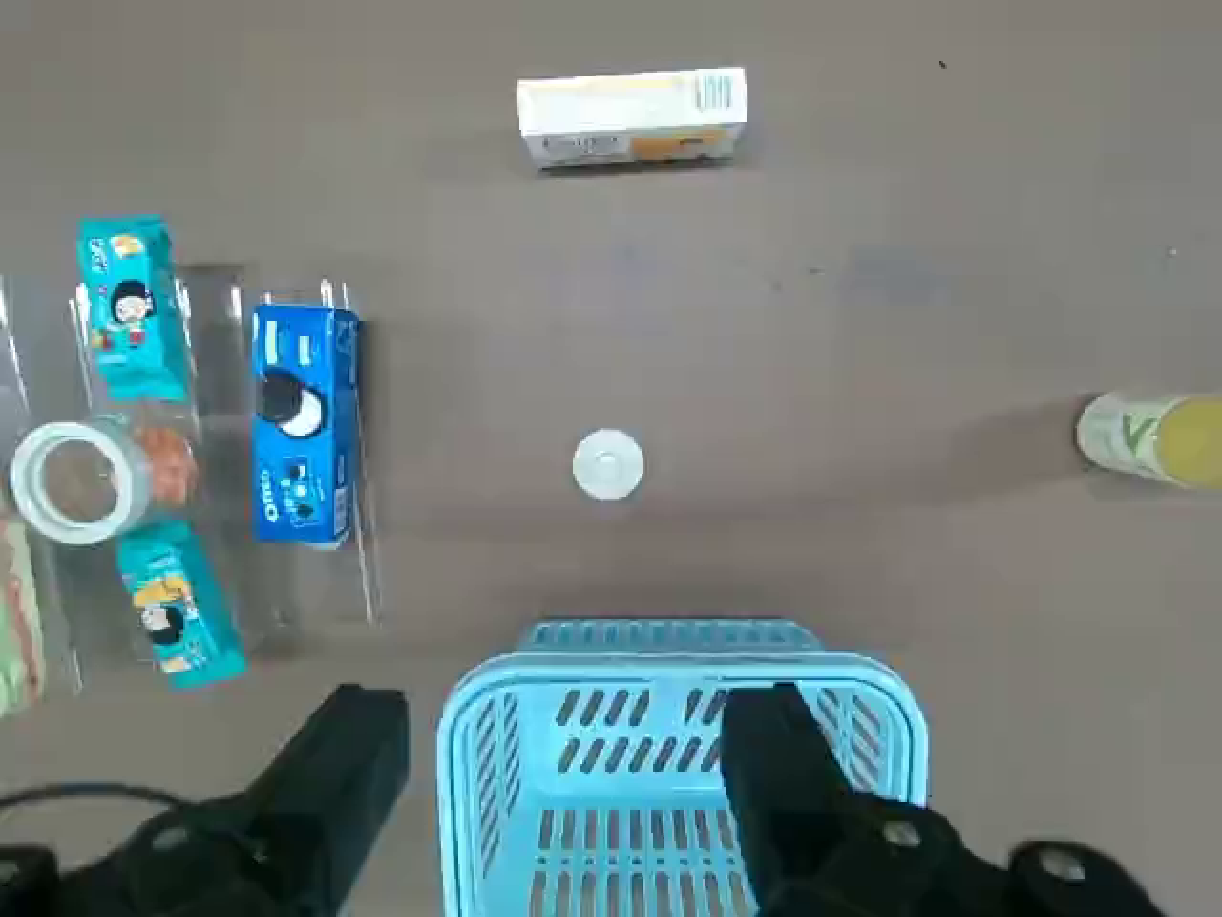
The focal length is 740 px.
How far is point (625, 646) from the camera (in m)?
0.571
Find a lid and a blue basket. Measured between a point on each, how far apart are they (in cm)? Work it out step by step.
Lid: pixel (611, 465), depth ≈ 63.0 cm
Blue basket: pixel (682, 774), depth ≈ 66.8 cm
Difference in the image plane ≈ 28.8 cm
Depth difference = 66.8 − 63.0 = 3.8 cm
Straight-line distance = √(difference in the image plane² + depth difference²) = √(28.8² + 3.8²) = 29.0 cm
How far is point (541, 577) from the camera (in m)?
0.645
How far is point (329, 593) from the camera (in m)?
0.648
